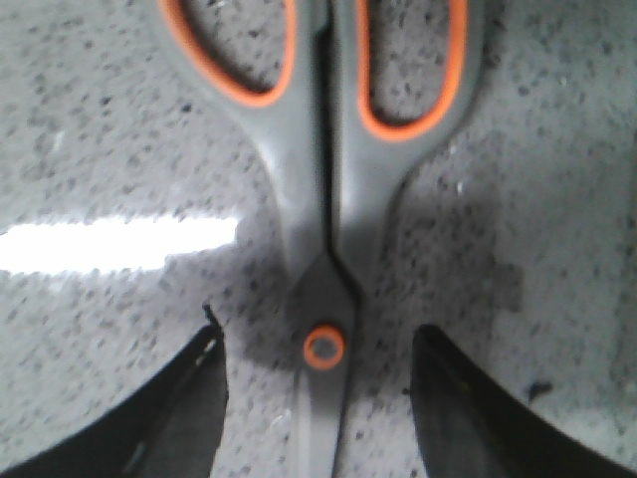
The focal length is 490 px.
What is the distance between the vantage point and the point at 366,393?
13.9 cm

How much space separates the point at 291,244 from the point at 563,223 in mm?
71

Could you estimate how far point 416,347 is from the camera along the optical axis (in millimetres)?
109

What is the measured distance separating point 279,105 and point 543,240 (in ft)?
0.253

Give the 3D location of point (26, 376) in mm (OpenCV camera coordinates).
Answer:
(-85, 43, 142)

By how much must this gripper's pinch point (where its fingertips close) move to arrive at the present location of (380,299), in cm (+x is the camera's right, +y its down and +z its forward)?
(1.5, -1.3, 1.6)

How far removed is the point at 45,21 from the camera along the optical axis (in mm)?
124

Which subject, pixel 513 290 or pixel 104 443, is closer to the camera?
pixel 104 443

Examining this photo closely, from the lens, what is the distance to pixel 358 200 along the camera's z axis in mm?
126

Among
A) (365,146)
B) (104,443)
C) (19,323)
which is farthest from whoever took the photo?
(19,323)

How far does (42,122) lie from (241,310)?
72 mm

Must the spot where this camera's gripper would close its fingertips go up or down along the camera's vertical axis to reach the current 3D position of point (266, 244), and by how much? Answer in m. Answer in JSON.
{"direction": "up", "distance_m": 0.027}

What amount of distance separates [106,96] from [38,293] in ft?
0.191

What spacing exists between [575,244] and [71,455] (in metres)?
0.122

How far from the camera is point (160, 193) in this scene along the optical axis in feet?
0.429

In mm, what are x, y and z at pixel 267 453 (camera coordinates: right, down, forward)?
(-16, 66, 144)

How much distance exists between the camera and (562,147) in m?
0.125

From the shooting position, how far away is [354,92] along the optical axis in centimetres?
11.9

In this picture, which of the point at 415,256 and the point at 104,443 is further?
the point at 415,256

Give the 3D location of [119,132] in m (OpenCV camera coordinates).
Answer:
(-0.053, -0.025, 0.128)

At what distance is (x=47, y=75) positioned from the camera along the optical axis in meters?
0.126

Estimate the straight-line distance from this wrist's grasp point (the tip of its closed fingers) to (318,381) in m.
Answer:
0.019

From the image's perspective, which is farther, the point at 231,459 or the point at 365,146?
the point at 231,459

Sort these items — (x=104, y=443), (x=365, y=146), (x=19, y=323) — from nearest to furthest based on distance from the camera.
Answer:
(x=104, y=443) → (x=365, y=146) → (x=19, y=323)

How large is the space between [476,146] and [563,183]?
0.081 ft

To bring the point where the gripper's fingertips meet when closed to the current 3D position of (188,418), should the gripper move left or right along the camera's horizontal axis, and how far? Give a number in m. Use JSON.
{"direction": "left", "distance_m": 0.025}

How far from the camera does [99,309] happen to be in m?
0.137
